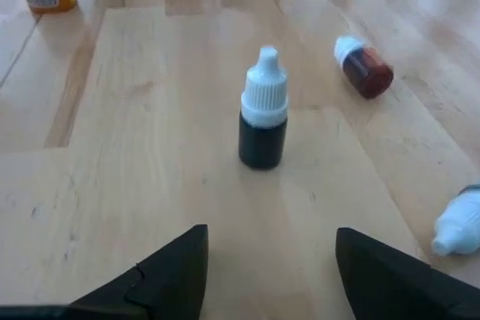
Q1. After a horizontal flip of the picture, would the red-brown dropper bottle located at (x=363, y=68) sit further to the left or right than the upright dark dropper bottle located at (x=263, y=111)?
A: left
B: right
A1. A

Q2. Cutting a strip off one side of this photo to lose the red-brown dropper bottle located at (x=363, y=68) but keep the upright dark dropper bottle located at (x=263, y=111), which side should I cut, right or left?
A: left
B: right
A2. B

